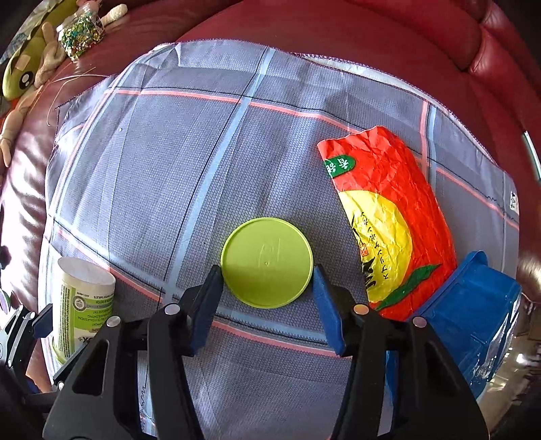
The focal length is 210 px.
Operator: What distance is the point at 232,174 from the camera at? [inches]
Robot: ~5.5in
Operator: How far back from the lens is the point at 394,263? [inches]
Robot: ~4.2in
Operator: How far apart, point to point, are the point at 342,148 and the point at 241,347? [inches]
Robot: ~6.0in
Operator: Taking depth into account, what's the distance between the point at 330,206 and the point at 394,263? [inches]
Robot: ~2.2in
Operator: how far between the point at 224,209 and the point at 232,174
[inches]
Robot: ~1.0in
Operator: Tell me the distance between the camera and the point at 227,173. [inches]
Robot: ~5.5in
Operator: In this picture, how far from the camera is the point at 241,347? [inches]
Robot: ~4.6in
